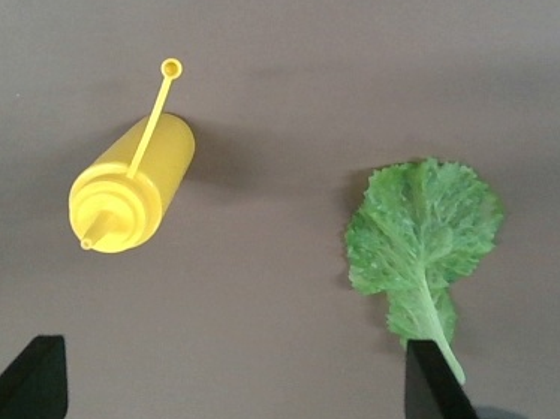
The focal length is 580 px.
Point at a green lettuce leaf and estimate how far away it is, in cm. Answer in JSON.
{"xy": [422, 228], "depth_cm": 42.8}
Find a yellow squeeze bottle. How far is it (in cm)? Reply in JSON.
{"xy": [120, 198], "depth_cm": 28.0}
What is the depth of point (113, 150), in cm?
32.8
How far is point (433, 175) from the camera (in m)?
0.425
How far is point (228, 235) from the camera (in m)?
0.446
